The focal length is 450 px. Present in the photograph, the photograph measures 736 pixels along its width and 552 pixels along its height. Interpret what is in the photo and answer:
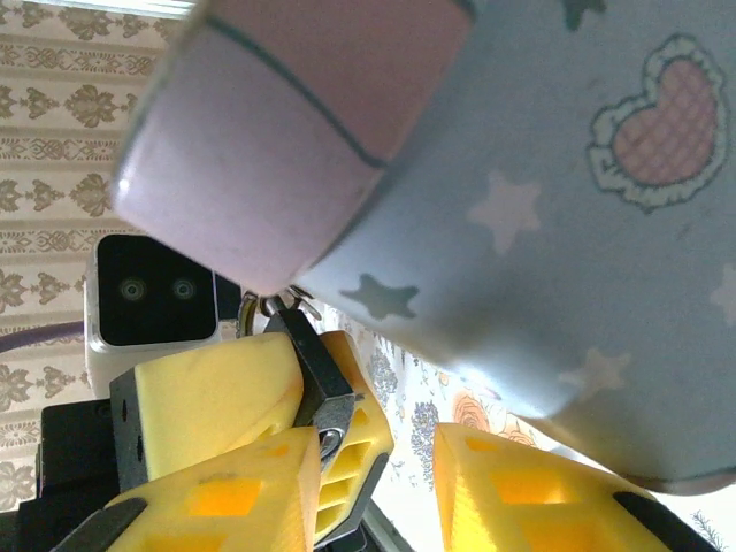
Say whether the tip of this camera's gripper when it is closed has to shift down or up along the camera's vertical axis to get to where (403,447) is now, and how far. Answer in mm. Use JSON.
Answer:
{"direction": "down", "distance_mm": 92}

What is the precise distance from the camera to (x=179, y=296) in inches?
6.72

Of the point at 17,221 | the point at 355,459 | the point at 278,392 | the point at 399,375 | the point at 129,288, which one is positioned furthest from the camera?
the point at 17,221

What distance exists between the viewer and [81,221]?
69.1 centimetres

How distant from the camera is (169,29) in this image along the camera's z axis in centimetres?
74.6

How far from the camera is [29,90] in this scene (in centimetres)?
67.6

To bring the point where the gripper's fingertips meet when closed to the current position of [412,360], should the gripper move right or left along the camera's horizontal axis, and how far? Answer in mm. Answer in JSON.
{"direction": "right", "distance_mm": 27}

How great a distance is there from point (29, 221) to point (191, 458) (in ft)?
2.505

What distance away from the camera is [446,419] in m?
0.265

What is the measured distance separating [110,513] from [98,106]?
0.816 meters

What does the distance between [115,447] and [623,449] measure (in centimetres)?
12.1

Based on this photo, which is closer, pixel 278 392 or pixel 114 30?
pixel 278 392

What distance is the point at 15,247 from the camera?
661 mm

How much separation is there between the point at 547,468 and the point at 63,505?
0.417 ft

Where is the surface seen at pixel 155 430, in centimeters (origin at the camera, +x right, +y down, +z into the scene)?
(-4.4, 3.2, 9.1)

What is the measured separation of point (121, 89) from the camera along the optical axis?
0.718m

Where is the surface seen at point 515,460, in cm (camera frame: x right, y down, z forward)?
(2.3, 3.0, 7.3)

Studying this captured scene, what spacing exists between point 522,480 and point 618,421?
0.018 metres

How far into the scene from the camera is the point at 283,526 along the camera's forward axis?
62 millimetres

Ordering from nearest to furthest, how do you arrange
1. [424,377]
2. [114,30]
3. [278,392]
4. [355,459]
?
1. [278,392]
2. [355,459]
3. [424,377]
4. [114,30]

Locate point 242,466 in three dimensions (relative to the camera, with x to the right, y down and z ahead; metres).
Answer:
(-0.021, 0.031, 0.073)

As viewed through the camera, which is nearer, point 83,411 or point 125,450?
point 125,450

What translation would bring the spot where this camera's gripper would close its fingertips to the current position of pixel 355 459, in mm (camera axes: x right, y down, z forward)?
(-5, 12, 22)

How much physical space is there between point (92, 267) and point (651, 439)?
0.170 meters

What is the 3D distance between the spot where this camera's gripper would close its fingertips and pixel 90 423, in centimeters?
9.5

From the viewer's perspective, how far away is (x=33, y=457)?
0.655 meters

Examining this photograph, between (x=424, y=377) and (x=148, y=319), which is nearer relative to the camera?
(x=148, y=319)
